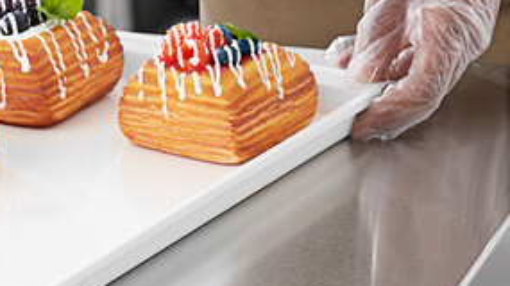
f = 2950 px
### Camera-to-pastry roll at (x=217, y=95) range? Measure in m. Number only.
1.63

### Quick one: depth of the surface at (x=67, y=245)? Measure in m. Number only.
1.54

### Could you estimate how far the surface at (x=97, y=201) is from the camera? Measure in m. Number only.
1.60

